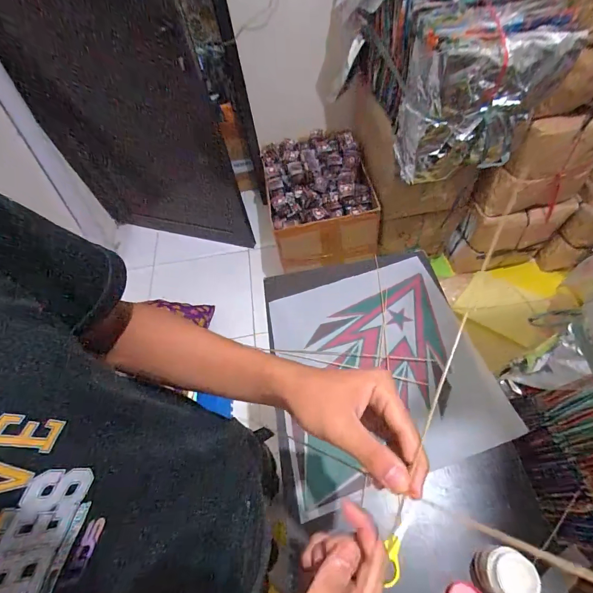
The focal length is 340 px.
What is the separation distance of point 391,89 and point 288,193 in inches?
23.08

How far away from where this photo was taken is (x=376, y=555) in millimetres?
272

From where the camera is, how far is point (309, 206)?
1387 mm

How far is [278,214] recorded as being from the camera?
1.382m

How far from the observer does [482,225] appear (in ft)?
4.646

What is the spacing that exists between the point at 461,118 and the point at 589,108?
461mm

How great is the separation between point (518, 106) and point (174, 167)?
1.532 meters

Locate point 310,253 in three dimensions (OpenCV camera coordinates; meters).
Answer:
(0.064, -0.194, 1.463)

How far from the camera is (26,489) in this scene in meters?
0.180

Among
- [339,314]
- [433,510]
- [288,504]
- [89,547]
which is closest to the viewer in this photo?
[89,547]

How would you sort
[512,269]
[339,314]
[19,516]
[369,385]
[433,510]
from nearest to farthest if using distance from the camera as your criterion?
1. [19,516]
2. [369,385]
3. [433,510]
4. [339,314]
5. [512,269]

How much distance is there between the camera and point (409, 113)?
94.2 cm

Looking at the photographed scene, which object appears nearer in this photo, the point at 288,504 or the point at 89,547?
the point at 89,547

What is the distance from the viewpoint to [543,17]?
73.5 cm

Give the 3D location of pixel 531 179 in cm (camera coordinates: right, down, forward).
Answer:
(84.8, -42.3, 113.4)

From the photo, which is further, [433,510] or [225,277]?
[225,277]

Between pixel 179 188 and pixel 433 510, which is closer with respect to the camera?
pixel 433 510

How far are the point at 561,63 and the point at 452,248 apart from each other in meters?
0.896

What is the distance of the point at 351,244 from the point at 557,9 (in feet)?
2.955

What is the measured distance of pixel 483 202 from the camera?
4.014ft

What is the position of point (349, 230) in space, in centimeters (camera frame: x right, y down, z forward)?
(21.5, -26.7, 132.3)

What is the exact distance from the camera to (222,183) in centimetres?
178.9

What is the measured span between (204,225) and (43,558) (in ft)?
6.137
